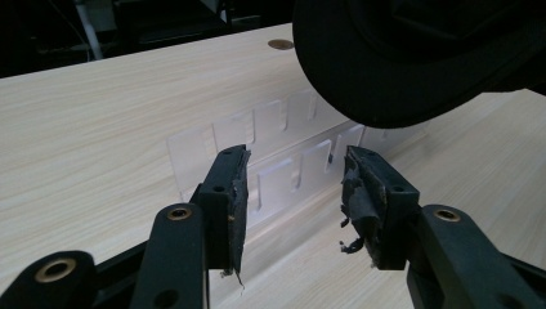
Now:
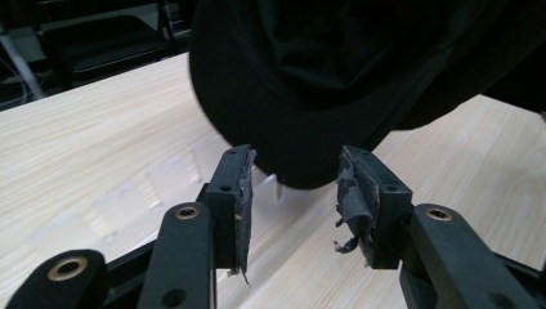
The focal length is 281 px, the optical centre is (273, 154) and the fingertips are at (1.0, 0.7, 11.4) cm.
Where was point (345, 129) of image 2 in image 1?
[437, 83]
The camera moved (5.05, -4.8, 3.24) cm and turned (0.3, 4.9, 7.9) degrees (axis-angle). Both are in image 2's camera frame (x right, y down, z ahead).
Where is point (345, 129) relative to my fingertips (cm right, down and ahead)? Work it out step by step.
Same point in image 1: (437, 83)
Lens distortion: small
Without the rotation = (437, 83) rotated by (-0.3, -4.9, -7.9) degrees = (396, 68)
Parallax in y = 68 - 129 = -61 px
Pixels from centre = 68 - 154 = -86 px
Depth = (focal length × move down - pixels from centre × move ahead) / parallax = (281 × (-4.8) - (-86) × 3.24) / (-61) = (-1348.8 - (-278.64)) / (-61) = -1070.16 / (-61) = 17.5 cm
Right of the camera = (x - centre x) × depth / focal length = (345 - 273) × 17.5 / 281 = 4.5 cm
Down from the camera = (y - centre y) × depth / focal length = (129 - 154) × 17.5 / 281 = -1.6 cm
From the fingertips = (right, down, depth) - fingertips = (4.5, -1.6, 17.5) - (1.0, 0.7, 11.4) = (3.5, -2.3, 6.1) cm
Between the fingers? no
